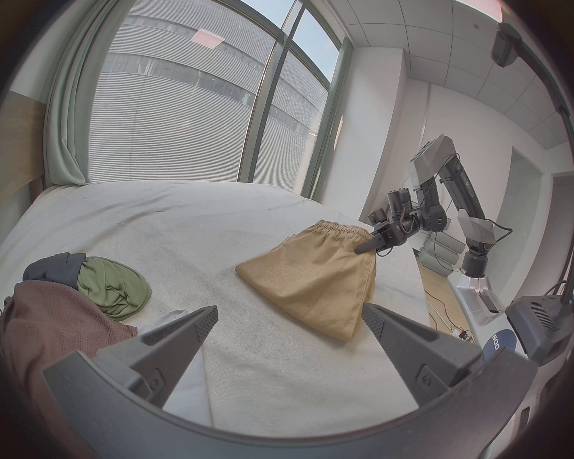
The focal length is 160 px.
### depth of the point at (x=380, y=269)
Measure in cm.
approximately 49.0 cm

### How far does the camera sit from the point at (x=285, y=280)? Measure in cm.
approximately 28.4 cm

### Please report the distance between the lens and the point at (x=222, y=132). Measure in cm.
approximately 114.7 cm

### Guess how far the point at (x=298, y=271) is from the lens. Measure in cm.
approximately 30.2 cm

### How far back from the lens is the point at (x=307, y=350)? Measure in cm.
approximately 19.6 cm

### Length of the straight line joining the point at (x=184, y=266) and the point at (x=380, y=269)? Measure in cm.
approximately 58.7 cm

